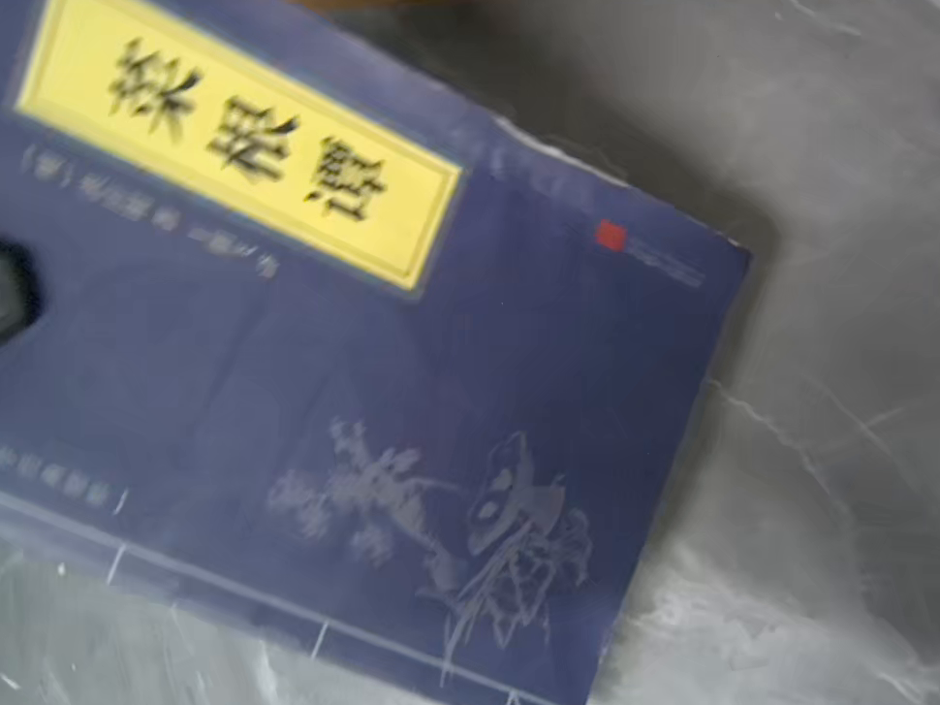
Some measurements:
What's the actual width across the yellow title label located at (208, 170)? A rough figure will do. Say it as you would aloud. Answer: three centimetres
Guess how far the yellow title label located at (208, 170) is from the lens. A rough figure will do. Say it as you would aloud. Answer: fifteen centimetres
